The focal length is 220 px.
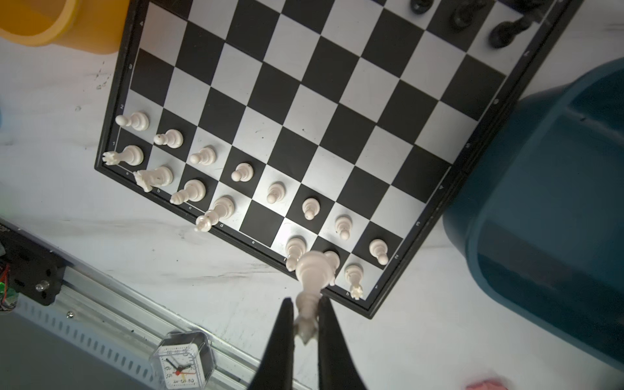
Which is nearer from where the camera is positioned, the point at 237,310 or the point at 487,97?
the point at 487,97

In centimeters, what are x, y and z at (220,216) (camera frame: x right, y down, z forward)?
(-8.4, 1.8, 19.7)

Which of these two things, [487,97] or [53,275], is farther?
[53,275]

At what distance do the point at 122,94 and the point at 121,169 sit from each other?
68 mm

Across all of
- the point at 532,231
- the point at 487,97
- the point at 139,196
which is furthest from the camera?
the point at 139,196

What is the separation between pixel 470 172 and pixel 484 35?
0.316ft

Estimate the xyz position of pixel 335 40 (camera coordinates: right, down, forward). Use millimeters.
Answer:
(18, -115, 170)

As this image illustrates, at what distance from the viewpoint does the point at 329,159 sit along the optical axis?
0.19m

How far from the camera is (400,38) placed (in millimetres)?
167

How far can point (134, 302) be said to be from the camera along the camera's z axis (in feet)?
0.91

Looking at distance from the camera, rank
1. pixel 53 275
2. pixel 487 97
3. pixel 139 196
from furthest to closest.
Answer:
pixel 53 275 > pixel 139 196 > pixel 487 97

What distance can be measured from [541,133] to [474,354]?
0.774 ft

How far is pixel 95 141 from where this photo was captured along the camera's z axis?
225mm

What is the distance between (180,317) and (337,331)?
287 mm

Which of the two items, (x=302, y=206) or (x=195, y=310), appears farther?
(x=195, y=310)

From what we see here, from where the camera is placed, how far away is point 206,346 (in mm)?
278

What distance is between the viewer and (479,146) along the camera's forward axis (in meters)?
0.18

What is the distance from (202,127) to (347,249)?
0.565ft

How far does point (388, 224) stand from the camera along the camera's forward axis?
0.20 m

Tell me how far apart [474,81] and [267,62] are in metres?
0.17

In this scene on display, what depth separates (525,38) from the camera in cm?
16.2

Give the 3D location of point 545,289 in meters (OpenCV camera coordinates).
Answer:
(0.225, 0.085, 0.224)

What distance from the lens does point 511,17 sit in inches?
6.29
